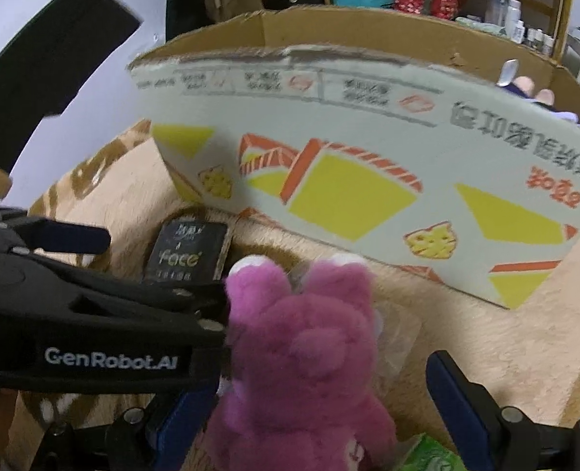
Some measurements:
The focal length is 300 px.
Q1. what depth is the point at [115, 294] at
Options: 81 millimetres | 175 millimetres
A1. 81 millimetres

Q2. what depth is the point at [407, 156] at
Options: 171 millimetres | 282 millimetres | 103 millimetres | 62 millimetres
A2. 103 millimetres

Q3. what depth is the point at [560, 198] at
Options: 136 millimetres | 248 millimetres | 75 millimetres
A3. 75 millimetres

Q4. what depth is the point at [332, 441] at
Options: 81 millimetres | 160 millimetres
A4. 81 millimetres

